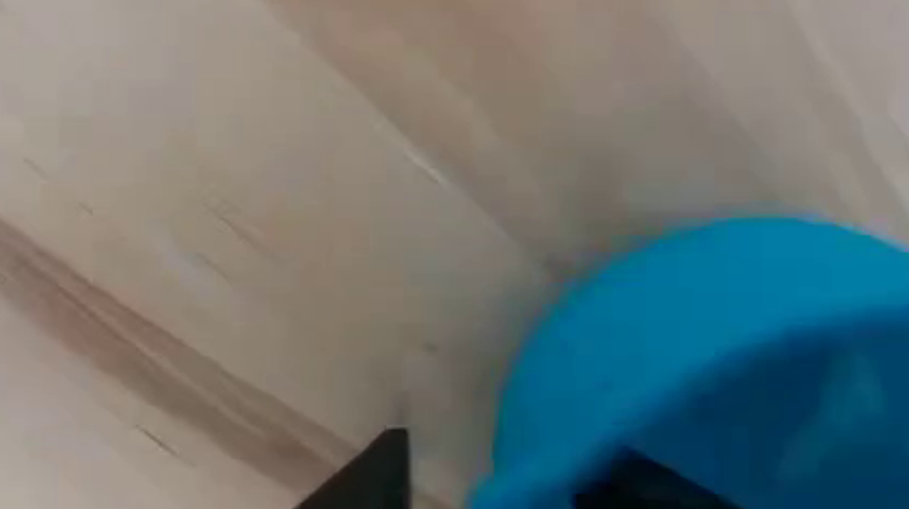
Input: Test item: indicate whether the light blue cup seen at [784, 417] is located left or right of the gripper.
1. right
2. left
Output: 1
